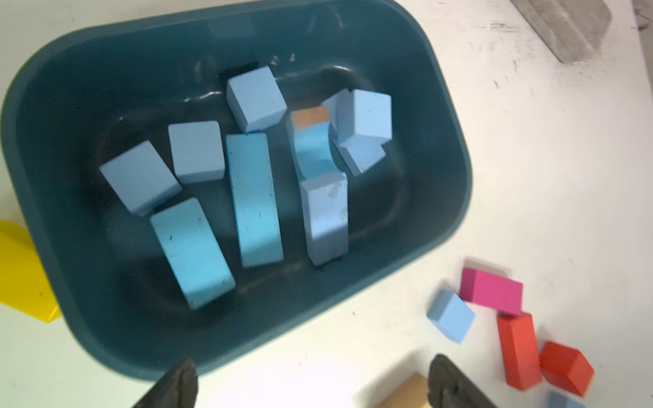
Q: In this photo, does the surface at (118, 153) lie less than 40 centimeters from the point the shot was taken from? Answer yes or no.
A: yes
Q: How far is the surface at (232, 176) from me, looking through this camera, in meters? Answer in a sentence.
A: Looking through the camera, the surface at (232, 176) is about 0.199 meters away.
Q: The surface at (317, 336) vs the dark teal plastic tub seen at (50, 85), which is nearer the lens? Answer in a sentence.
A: Depth-wise, of the surface at (317, 336) and the dark teal plastic tub seen at (50, 85), the nearer is the dark teal plastic tub seen at (50, 85).
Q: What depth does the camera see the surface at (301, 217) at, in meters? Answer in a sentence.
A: The z-distance from the camera to the surface at (301, 217) is 0.229 meters.
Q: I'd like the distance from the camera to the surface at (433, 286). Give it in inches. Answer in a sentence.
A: The surface at (433, 286) appears at a camera distance of 10.6 inches.
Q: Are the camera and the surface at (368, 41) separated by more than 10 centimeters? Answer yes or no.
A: yes
